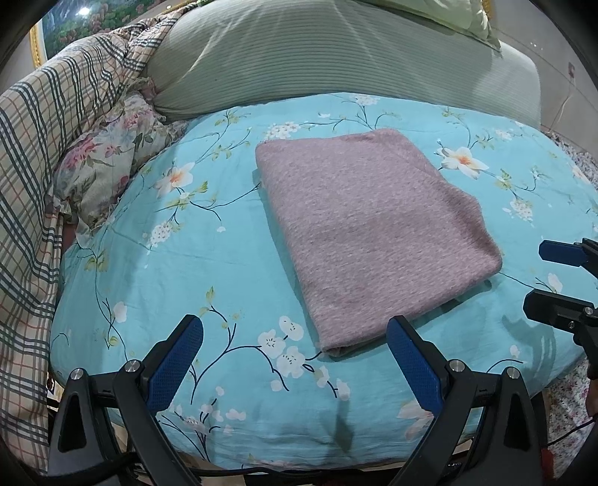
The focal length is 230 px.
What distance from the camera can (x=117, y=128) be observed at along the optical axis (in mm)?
360

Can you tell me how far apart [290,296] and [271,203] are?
115 millimetres

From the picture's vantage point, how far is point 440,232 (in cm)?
19.8

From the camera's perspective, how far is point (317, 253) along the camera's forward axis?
0.209 meters

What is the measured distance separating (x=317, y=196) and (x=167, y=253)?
0.682 feet

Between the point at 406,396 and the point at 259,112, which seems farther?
the point at 259,112

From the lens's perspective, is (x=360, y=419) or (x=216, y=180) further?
(x=216, y=180)

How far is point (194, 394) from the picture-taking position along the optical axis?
167 millimetres

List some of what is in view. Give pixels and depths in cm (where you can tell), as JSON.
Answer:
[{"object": "plaid blanket", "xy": [45, 149]}, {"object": "turquoise floral sheet", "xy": [209, 261], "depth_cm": 26.2}, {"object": "mauve knitted garment", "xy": [366, 232], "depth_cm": 21.2}, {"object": "green striped pillow", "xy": [318, 63], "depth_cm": 43.2}, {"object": "floral pillow", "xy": [104, 160]}]

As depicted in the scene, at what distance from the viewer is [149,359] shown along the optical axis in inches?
2.75

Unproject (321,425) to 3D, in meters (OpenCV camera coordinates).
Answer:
(0.022, 0.139, 0.145)

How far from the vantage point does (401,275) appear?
18.3 cm

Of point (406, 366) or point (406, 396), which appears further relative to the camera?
point (406, 396)

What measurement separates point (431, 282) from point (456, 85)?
25.41 inches

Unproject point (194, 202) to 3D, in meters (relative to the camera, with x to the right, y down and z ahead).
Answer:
(-0.158, -0.077, 0.335)

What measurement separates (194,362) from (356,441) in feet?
0.529

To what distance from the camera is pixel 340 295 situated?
7.25 inches

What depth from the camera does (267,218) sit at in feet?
0.962
